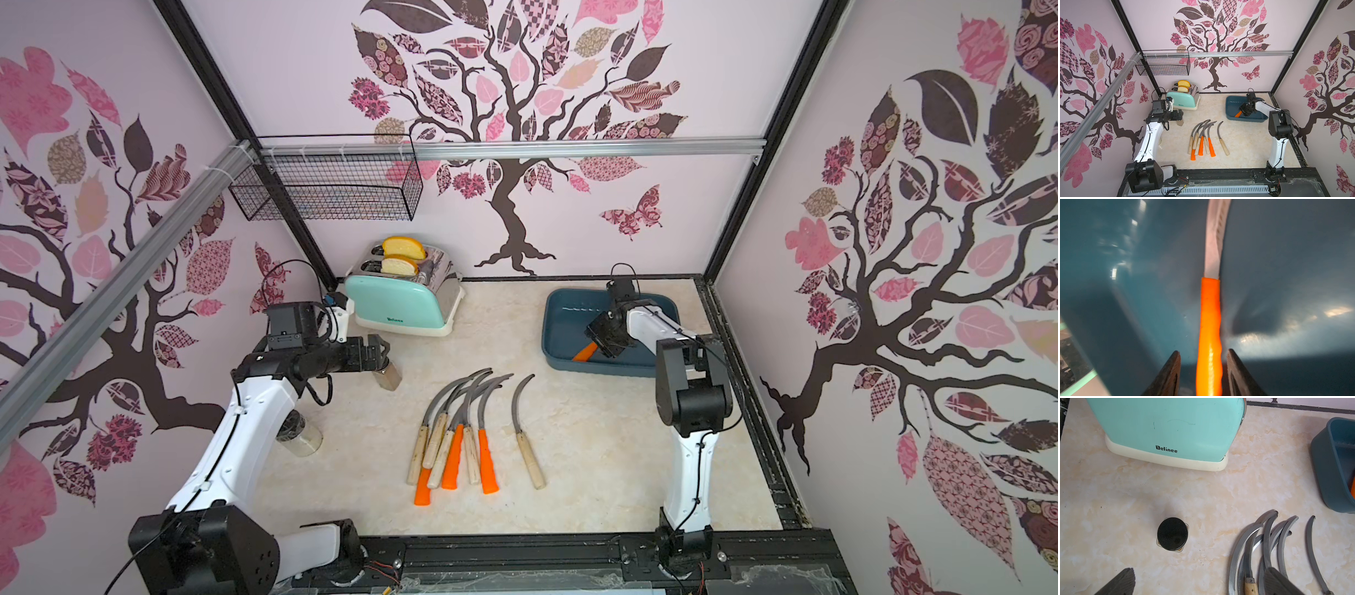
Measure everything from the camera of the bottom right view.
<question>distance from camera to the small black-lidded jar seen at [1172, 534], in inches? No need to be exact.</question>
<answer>7 in</answer>
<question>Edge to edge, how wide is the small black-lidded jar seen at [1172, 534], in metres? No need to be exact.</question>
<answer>0.04 m</answer>
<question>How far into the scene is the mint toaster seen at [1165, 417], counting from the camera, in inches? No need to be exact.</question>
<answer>8 in</answer>
